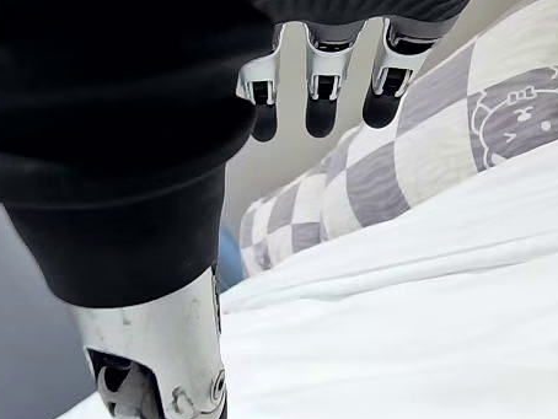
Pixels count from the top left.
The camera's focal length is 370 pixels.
By my estimate, point x=214, y=188 is 65 mm from the camera.
Depth comparison of point x=55, y=272 and point x=545, y=57: the farther is point x=545, y=57.
Point x=57, y=248 sits 60 mm from the camera.
Depth comparison of point x=392, y=219 and point x=89, y=348: the farther is point x=392, y=219.
Looking through the camera, point x=450, y=70 is about 635 mm away.
Measured in 3D, the distance from point x=89, y=348 to point x=392, y=219 is 611 mm.
The segment joining point x=55, y=272 and point x=450, y=70 has a length of 704 mm.
